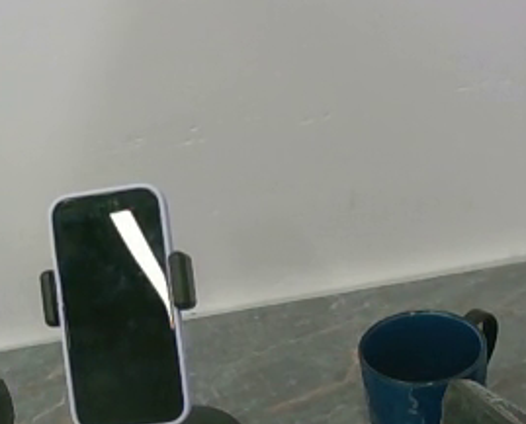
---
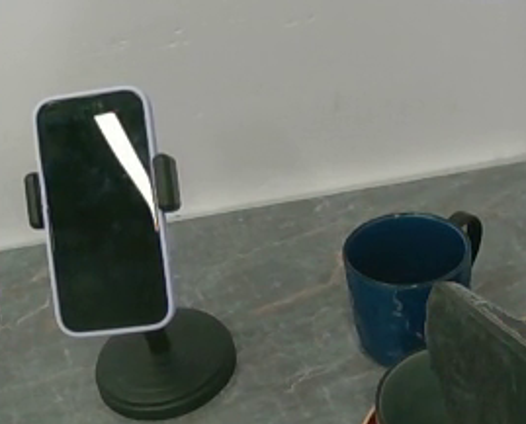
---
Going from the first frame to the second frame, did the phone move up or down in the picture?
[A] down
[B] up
[B] up
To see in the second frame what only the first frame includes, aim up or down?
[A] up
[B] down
[A] up
